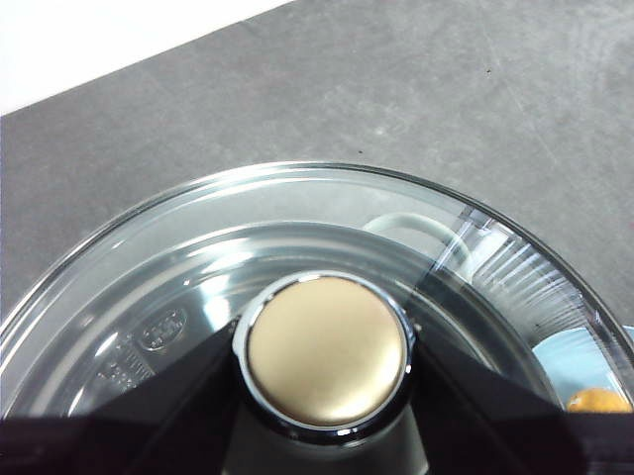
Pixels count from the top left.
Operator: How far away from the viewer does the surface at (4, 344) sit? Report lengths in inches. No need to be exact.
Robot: 6 in
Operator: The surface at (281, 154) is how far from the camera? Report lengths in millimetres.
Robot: 469 mm
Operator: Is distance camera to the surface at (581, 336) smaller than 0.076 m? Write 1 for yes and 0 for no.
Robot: 0
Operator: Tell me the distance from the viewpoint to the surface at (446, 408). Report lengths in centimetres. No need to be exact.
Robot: 9 cm
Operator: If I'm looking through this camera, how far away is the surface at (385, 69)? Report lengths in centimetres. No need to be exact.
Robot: 56 cm
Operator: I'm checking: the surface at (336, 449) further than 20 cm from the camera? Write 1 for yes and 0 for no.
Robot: 0
